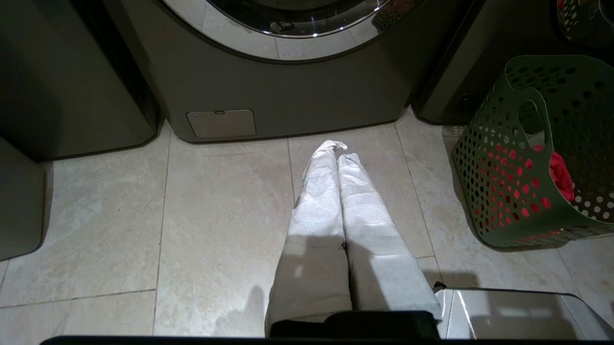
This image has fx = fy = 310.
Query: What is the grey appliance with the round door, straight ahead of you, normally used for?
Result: It is normally used for washing or drying clothes.
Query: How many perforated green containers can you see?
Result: One
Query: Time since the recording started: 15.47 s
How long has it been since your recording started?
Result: 15.47 s
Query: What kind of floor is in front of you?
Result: A pale tiled floor
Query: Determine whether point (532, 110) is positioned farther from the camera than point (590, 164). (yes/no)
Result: No
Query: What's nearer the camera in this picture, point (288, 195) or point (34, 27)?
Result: Point (34, 27)
